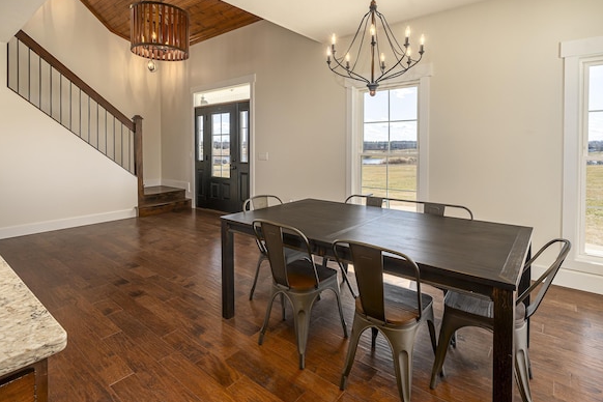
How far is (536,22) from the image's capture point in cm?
331

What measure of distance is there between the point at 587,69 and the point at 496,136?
91cm

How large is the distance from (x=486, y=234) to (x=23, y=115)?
6.14m

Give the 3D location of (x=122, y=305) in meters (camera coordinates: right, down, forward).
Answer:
(-1.51, 0.88, 2.88)

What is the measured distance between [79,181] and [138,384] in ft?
16.0

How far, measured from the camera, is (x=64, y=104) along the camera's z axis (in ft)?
21.0

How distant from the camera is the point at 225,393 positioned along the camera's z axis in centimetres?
184

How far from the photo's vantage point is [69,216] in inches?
222

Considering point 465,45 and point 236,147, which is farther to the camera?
point 236,147

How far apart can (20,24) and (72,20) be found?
8.52ft

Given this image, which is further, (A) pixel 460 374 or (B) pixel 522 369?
(A) pixel 460 374

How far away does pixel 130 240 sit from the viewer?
16.0 feet

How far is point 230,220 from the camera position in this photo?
2.56 m

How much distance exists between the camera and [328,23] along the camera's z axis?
413cm

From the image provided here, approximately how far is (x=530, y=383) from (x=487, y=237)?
85 cm

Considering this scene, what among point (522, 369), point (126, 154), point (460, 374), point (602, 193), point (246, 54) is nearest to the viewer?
point (522, 369)

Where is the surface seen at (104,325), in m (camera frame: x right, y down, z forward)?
(-1.47, 0.93, 2.54)

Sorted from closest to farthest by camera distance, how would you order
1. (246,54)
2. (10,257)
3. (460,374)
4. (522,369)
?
(522,369) < (460,374) < (10,257) < (246,54)

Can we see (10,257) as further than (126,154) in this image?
No

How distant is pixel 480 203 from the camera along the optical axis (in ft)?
12.3

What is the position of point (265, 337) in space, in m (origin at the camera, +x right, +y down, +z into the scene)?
(-0.25, 0.97, 2.40)

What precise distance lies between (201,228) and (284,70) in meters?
2.85

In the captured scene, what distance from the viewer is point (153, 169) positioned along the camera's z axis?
7891mm
